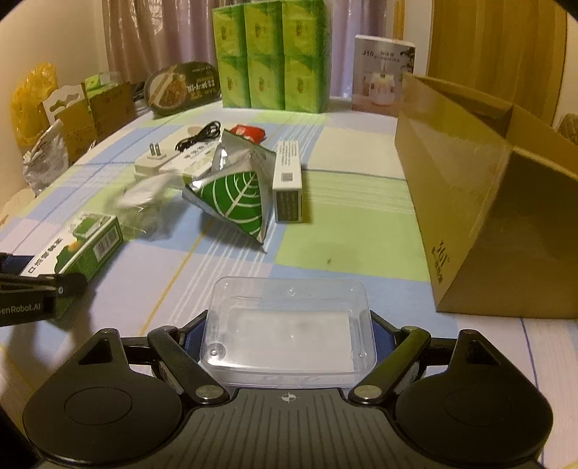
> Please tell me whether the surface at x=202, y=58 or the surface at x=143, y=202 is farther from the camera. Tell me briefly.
That's the surface at x=202, y=58.
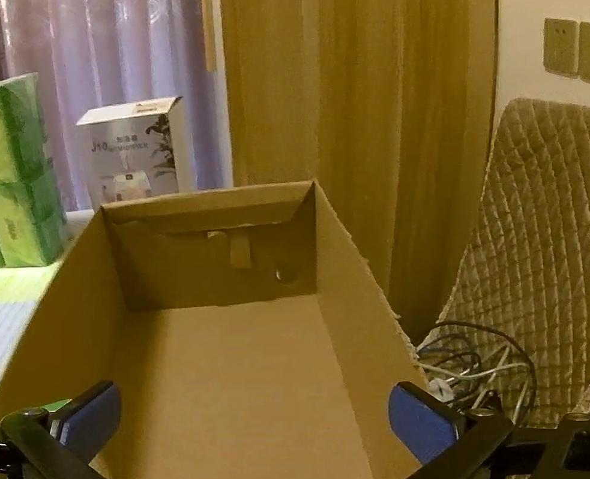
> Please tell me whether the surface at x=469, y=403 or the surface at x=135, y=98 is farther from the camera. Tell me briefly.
That's the surface at x=135, y=98.
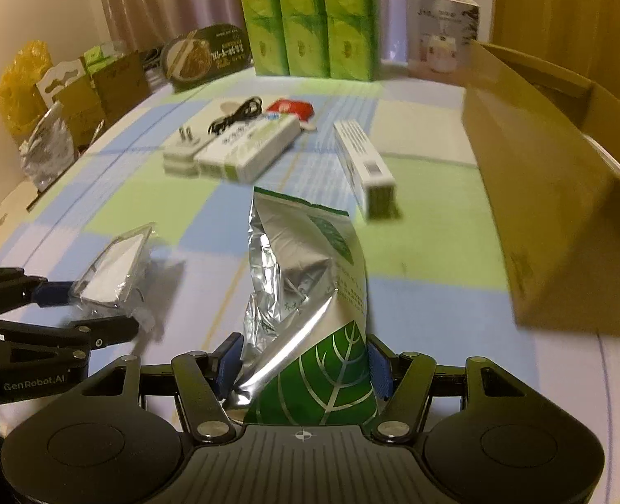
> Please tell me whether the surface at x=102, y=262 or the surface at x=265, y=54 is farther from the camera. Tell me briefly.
That's the surface at x=265, y=54.
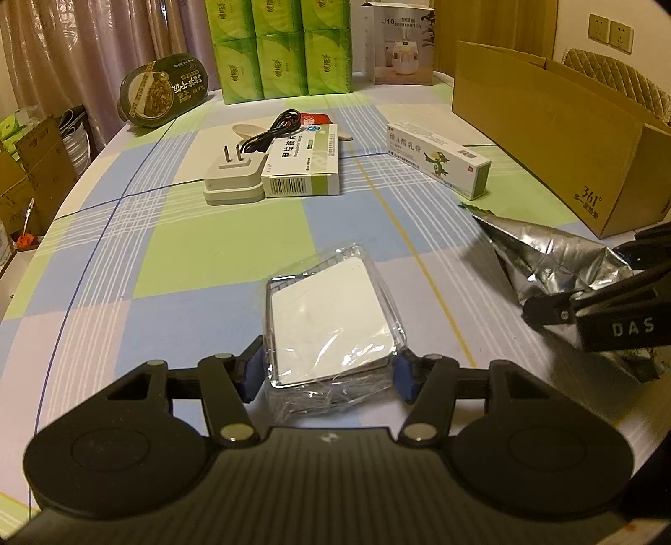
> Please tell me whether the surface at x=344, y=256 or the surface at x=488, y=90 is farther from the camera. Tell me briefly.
That's the surface at x=488, y=90.
